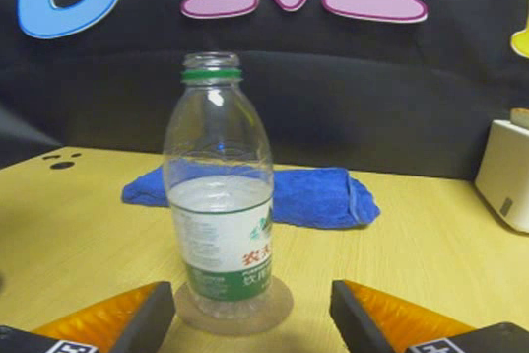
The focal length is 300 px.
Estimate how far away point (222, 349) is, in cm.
18.5
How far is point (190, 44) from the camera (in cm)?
44.4
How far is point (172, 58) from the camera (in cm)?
46.4
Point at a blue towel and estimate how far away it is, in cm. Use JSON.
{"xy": [322, 199], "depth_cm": 38.5}
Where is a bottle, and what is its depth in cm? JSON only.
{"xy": [217, 153], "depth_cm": 15.6}
